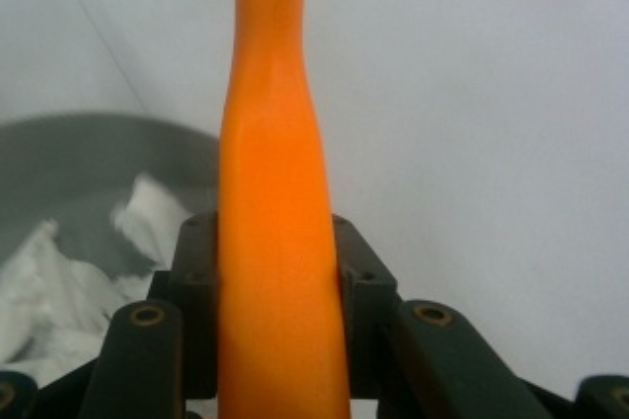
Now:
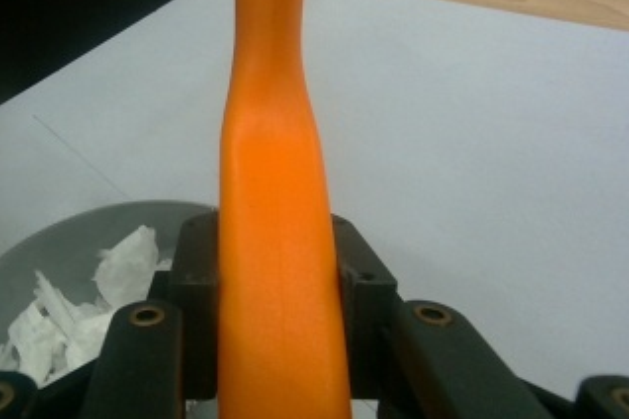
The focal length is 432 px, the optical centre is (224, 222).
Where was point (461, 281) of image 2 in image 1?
[545, 356]
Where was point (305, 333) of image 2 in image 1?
moved
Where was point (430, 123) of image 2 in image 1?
[569, 112]
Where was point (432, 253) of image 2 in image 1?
[516, 304]
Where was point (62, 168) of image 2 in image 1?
[64, 28]
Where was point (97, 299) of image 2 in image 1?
[69, 230]
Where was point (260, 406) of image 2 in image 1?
moved
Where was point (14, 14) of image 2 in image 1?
out of view
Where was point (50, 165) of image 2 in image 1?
[50, 17]
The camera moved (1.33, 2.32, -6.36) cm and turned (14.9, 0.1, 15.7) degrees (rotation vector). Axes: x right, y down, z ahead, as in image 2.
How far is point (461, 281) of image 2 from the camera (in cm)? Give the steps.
Match in image 1: (545, 356)
Lens distortion: small
With the camera's turn undone = (545, 356) rotated by (-14.9, -0.1, -15.7) degrees = (617, 384)
Parallax in x = 617 - 461 = 156 px
Pixels from centre = 617 - 224 = 393 px
Depth = (focal length * move right - pixels from centre * move ahead) / parallax = (432 * 1.33 - 393 * (-6.36)) / 156 = (574.56 - (-2499.48)) / 156 = 3074.04 / 156 = 19.7 cm
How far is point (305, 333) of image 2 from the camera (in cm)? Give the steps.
Match in image 1: it moved, so can't triangulate
Estimated depth: about 7.6 cm
